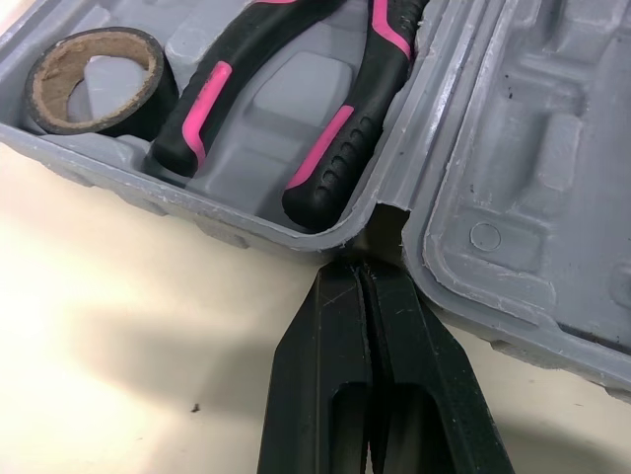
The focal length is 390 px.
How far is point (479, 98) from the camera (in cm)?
9.5
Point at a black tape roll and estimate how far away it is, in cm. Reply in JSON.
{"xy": [95, 80], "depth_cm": 11.2}
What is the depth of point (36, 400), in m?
0.093
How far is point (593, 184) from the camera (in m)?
0.098
